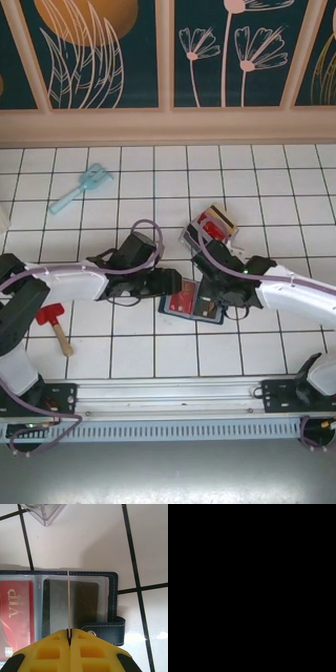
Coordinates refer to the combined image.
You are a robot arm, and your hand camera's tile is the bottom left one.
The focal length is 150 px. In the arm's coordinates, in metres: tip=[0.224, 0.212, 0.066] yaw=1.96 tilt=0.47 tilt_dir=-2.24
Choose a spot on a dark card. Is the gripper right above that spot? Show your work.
Dark card: at (76, 605)
Where the gripper would land: (81, 616)
Gap right in the picture ~ -0.005 m
Gap up in the picture ~ 0.011 m
Picture right, in the arm's axes = (cos(yaw), sin(yaw)) = (cos(1.96), sin(1.96)) = (-0.379, 0.925)
Picture up, in the arm's axes = (-sin(yaw), cos(yaw)) = (-0.925, -0.379)
Move = gap right * picture right + gap up * picture up = -0.005 * (-0.379, 0.925) + 0.011 * (-0.925, -0.379) = (-0.008, -0.009) m
Target = tip + move = (0.224, 0.212) + (-0.008, -0.009) = (0.216, 0.203) m
Length of the move = sqrt((-0.008)**2 + (-0.009)**2) = 0.012 m
Lined up (within 0.02 m)? 0.012 < 0.02, so yes
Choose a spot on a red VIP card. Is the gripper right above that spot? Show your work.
Red VIP card: at (7, 620)
Where the gripper would land: (81, 616)
Gap right in the picture ~ -0.076 m
Gap up in the picture ~ -0.006 m
Picture right, in the arm's axes = (cos(yaw), sin(yaw)) = (cos(1.96), sin(1.96)) = (-0.379, 0.925)
Picture up, in the arm's axes = (-sin(yaw), cos(yaw)) = (-0.925, -0.379)
Move = gap right * picture right + gap up * picture up = -0.076 * (-0.379, 0.925) + (-0.006) * (-0.925, -0.379) = (0.034, -0.068) m
Target = tip + move = (0.224, 0.212) + (0.034, -0.068) = (0.258, 0.144) m
Length of the move = sqrt(0.034**2 + (-0.068)**2) = 0.076 m
Lined up (within 0.02 m)? 0.076 >= 0.02, so no
